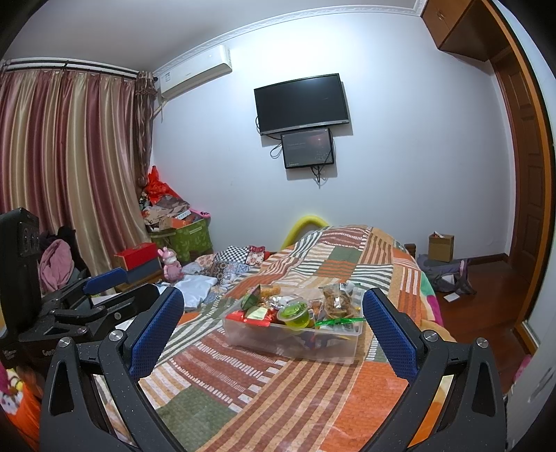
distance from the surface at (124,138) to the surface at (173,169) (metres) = 0.66
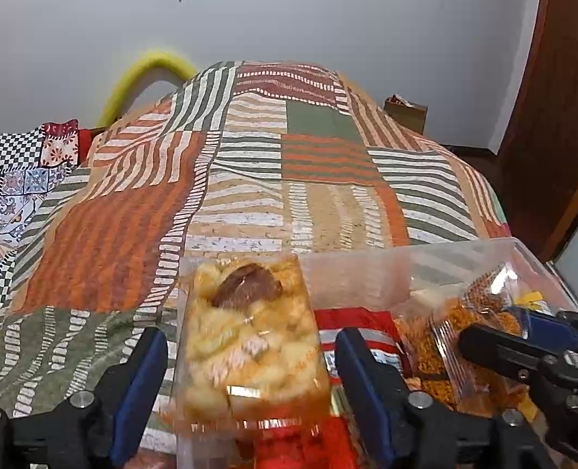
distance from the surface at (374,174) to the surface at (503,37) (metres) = 2.01
